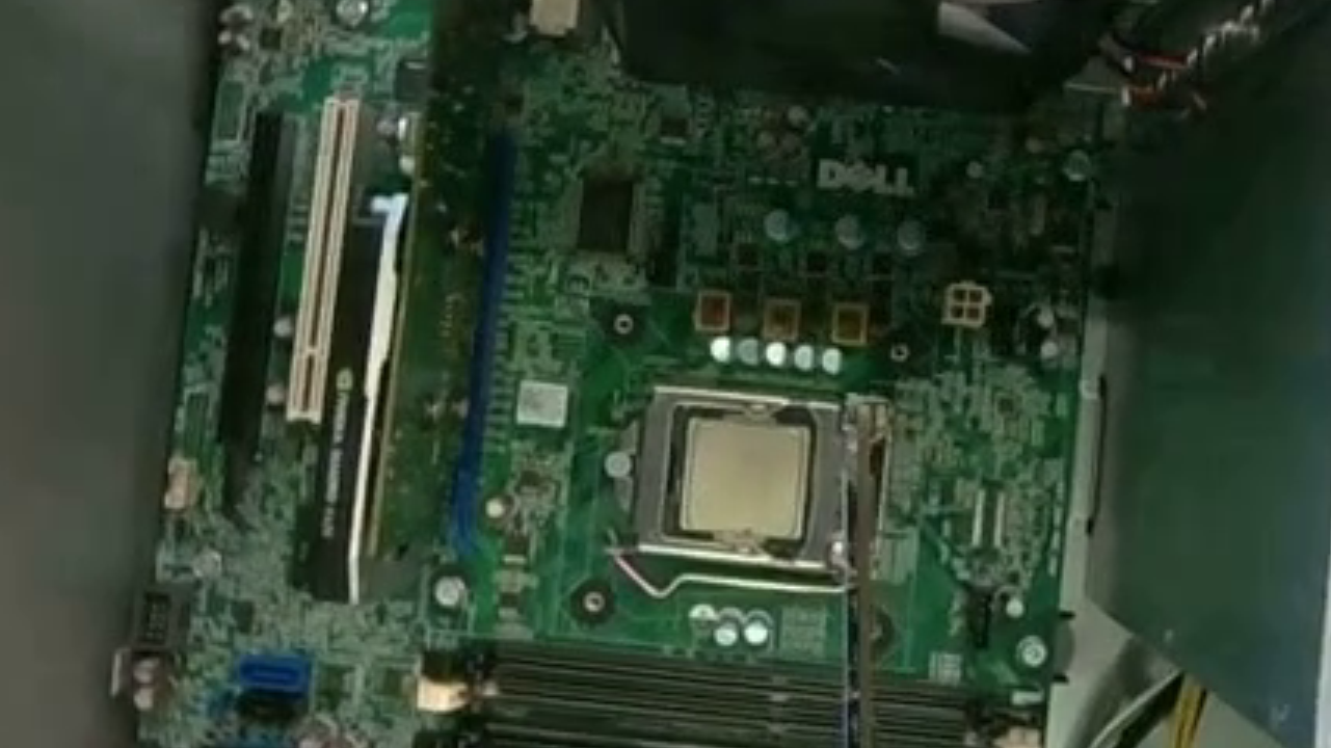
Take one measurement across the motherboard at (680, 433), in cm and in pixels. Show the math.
Physical size ≈ 24.7 cm
Edge pixels: (181, 360), (1082, 493)
Size in pixels = sqrt((1082 - 181)^2 + (493 - 360)^2) = 911 px
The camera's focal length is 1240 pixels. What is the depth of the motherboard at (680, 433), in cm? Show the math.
Depth = focal length * physical size / size in pixels = 1240 * 24.7 / 911 = 33.6 cm
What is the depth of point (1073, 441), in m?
0.34
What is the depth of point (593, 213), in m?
0.34
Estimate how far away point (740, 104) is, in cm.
33.7
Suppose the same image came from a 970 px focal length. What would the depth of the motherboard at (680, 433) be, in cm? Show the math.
Depth = focal length * physical size / size in pixels = 970 * 24.7 / 911 = 26.3 cm
